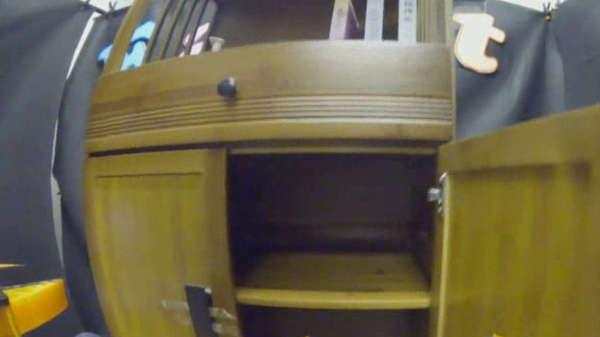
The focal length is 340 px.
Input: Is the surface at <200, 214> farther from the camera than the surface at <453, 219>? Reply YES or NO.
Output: YES
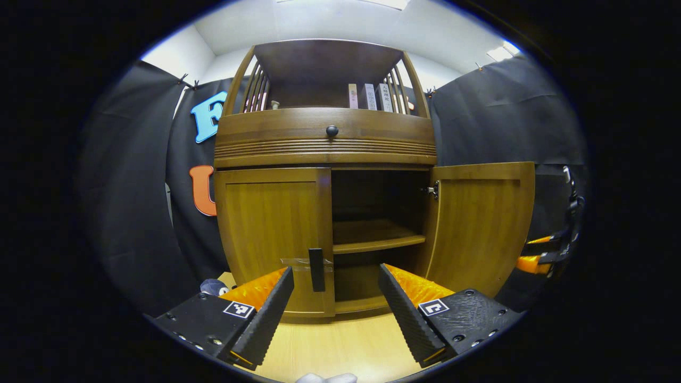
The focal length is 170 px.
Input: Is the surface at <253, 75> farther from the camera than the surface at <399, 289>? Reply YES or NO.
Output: YES
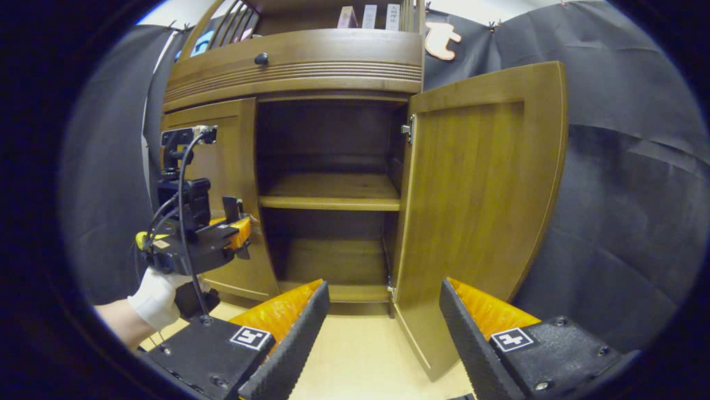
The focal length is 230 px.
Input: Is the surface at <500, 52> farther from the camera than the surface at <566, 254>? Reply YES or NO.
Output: YES
